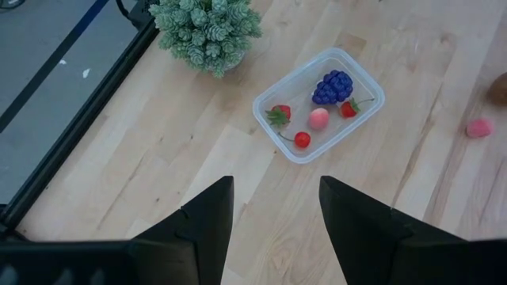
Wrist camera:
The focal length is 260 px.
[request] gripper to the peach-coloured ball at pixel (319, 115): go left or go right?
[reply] right
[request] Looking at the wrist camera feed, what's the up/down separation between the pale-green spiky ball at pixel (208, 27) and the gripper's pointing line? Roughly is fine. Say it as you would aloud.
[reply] up: eighty-six millimetres
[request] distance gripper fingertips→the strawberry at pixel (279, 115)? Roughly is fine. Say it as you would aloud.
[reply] two hundred ninety-two millimetres
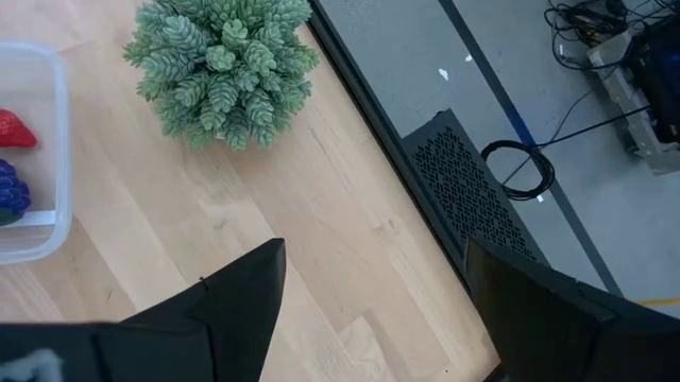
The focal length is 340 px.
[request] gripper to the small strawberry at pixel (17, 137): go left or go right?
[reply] left
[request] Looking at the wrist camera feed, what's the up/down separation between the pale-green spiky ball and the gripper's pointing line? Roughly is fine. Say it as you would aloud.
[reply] up: sixty-four millimetres
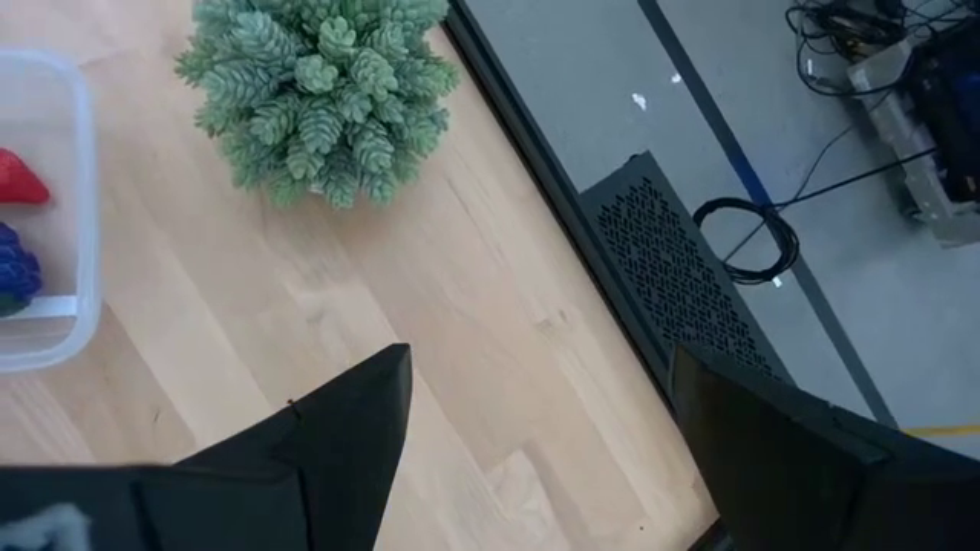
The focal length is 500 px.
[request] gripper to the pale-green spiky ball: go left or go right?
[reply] left
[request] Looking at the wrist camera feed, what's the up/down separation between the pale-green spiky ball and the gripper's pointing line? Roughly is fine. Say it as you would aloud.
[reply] up: sixty-two millimetres
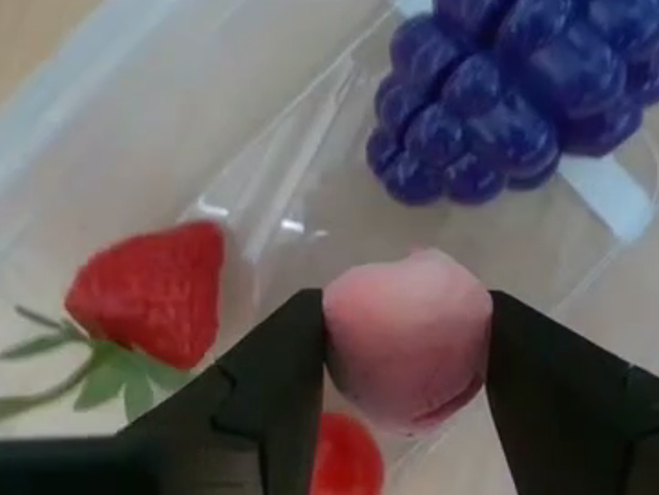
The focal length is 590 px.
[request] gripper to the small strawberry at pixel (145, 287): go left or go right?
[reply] left
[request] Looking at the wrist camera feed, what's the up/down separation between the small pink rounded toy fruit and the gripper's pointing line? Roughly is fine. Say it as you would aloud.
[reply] up: ten millimetres
